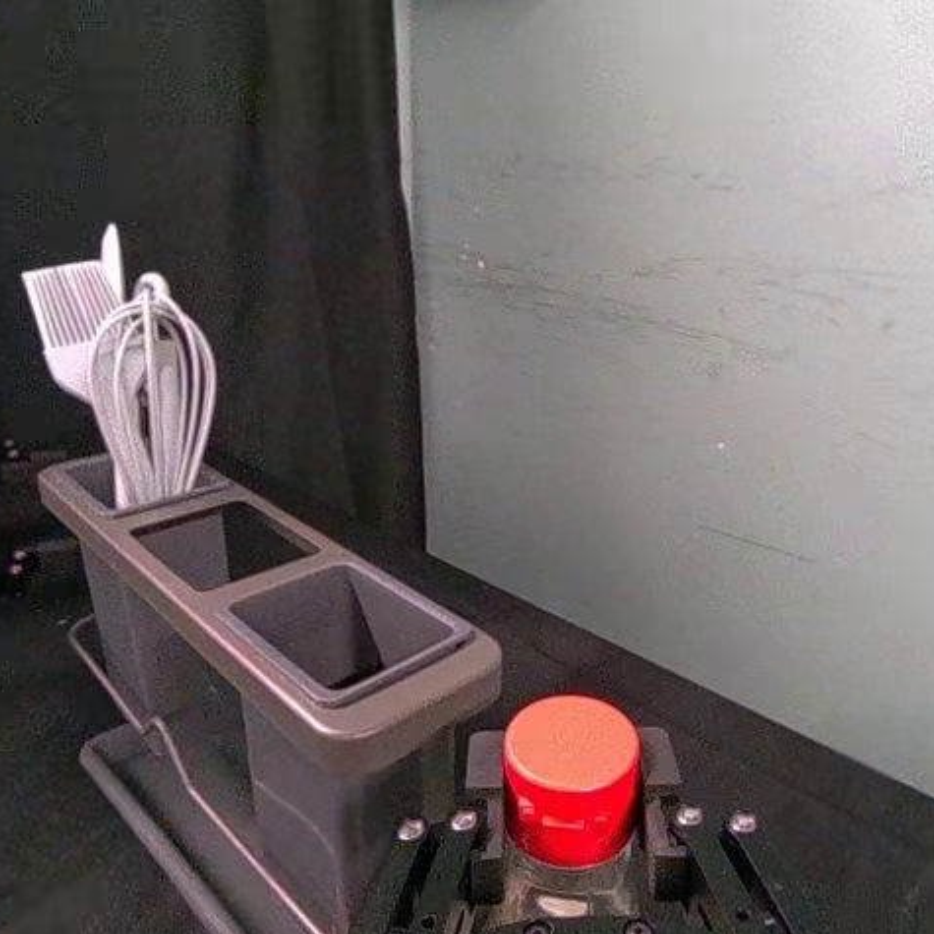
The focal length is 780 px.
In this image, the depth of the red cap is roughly 138 millimeters.
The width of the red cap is 25 millimeters.
